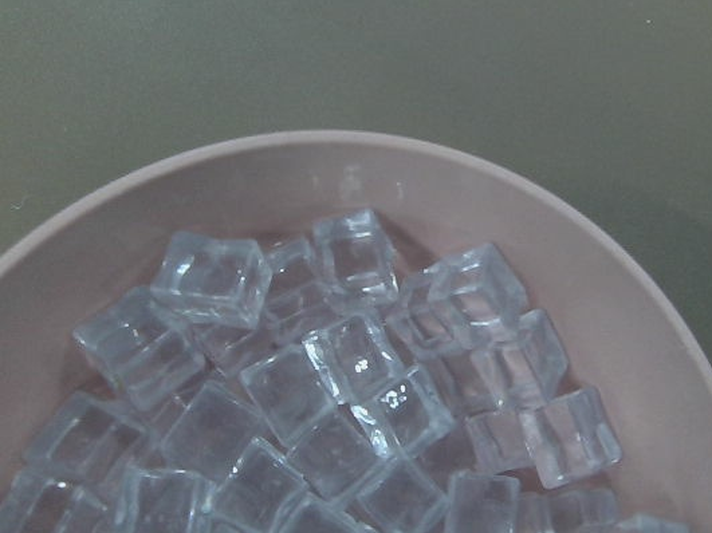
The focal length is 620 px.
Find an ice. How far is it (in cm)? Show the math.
Position in the image: (212, 280)
Edges: (157, 273), (266, 287)
Apparent span = √((266 − 157)² + (287 − 273)²) = 110 px
Physical span ≈ 2.9 cm
Depth = focal length × physical span ÷ apparent span = 620 × 2.9 ÷ 110 = 16.3 cm
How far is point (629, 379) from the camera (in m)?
0.184
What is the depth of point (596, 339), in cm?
18.7
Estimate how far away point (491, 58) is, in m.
0.291
